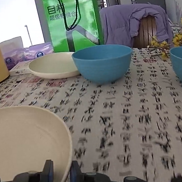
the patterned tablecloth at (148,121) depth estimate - 30 cm
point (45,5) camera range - 58 cm
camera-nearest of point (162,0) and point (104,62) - point (104,62)
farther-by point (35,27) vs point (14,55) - 203 cm
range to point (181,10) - 192 cm
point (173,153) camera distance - 22 cm
